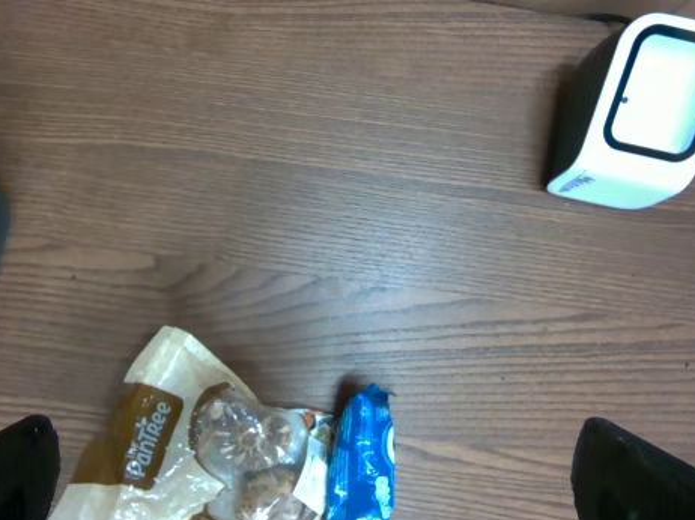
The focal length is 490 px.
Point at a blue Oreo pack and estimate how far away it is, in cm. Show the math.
Position in the image: (361, 463)
Edges: (331, 463), (393, 463)
Apparent size = 393 - 331 = 62 px
Physical size ~ 4.4 cm
Depth = focal length * physical size / apparent size = 490 * 4.4 / 62 = 34.8 cm
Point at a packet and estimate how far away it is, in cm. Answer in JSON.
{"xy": [202, 471], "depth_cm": 34.9}
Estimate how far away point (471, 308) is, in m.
0.404
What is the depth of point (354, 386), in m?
0.396
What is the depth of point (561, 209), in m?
0.413
